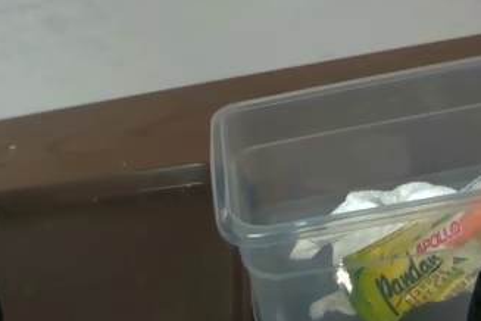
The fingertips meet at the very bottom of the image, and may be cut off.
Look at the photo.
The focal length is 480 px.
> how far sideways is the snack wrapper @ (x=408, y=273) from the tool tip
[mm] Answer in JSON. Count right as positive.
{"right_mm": 99}
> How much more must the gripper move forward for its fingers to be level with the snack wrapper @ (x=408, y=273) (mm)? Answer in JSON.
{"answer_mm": 136}
